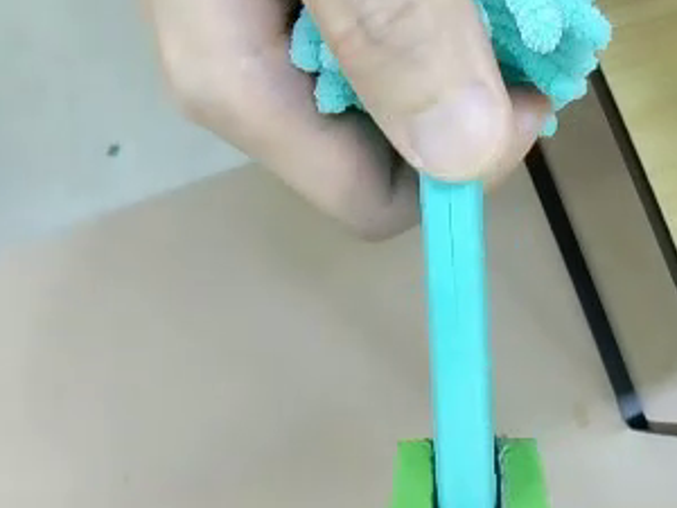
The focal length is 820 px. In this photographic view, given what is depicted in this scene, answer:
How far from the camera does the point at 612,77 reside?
279 millimetres

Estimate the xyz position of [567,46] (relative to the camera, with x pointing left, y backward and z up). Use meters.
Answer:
(-0.037, -0.128, 0.034)

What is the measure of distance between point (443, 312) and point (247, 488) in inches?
12.90

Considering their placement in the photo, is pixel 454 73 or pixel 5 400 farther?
pixel 5 400

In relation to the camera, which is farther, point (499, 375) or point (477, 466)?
point (499, 375)

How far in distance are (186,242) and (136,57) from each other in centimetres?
113.4

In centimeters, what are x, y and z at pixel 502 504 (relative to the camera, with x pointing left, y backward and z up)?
(-2.6, -12.6, -4.0)

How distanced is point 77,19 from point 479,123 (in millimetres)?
1568

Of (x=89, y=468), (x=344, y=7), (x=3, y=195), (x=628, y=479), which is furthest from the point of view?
(x=3, y=195)

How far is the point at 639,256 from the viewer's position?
0.426 meters

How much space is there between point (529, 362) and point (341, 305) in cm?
10.4

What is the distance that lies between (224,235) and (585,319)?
201 millimetres

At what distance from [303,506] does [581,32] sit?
0.343 meters

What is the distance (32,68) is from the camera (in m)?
1.513

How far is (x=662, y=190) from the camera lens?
27.0cm

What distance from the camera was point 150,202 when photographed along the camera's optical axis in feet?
1.506

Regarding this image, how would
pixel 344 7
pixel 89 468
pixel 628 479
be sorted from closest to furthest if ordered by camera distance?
1. pixel 344 7
2. pixel 628 479
3. pixel 89 468

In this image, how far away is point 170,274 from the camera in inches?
17.72

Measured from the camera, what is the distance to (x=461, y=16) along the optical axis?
0.112m

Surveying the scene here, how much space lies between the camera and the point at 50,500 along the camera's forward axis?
434 mm

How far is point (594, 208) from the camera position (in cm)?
43.4

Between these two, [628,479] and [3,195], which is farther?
[3,195]

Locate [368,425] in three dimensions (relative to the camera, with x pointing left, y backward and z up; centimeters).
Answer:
(-1.5, -42.4, -9.0)
